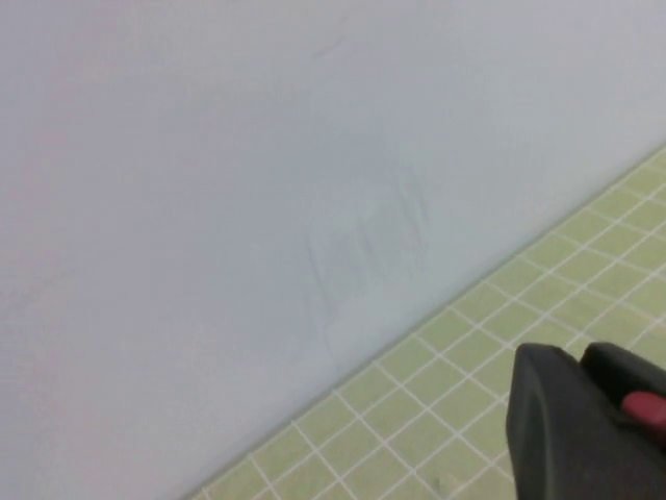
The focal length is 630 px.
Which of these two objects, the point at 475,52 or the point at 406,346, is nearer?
the point at 475,52

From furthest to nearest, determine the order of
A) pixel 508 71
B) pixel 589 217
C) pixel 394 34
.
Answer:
pixel 589 217 > pixel 508 71 > pixel 394 34

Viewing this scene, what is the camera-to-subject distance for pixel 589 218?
2.189ft

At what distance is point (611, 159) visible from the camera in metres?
0.697

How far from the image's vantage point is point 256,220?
491 mm

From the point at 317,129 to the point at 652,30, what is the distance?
0.398m

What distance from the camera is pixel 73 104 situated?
0.388m

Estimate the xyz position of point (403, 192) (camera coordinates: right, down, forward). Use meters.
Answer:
(0.069, -0.059, 0.561)

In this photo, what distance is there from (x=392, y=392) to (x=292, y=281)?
0.464ft

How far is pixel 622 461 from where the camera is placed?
73 millimetres

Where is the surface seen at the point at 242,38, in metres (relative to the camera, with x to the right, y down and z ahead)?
(-0.056, -0.149, 0.428)

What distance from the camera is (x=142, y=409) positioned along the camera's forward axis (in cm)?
50.8

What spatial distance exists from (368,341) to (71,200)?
31.4 centimetres

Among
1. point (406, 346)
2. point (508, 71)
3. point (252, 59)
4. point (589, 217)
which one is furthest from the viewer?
point (589, 217)

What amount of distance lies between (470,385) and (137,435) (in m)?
0.283

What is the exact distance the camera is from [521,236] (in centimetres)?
66.9

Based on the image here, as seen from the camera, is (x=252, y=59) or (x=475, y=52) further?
(x=475, y=52)

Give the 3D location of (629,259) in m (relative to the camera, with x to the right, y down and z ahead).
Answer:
(0.286, 0.001, 0.600)

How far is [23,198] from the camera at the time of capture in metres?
0.395

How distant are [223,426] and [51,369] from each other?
16.7 centimetres

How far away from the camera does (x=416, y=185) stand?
566mm

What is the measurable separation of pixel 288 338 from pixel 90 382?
0.553 ft

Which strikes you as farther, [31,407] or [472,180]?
[472,180]
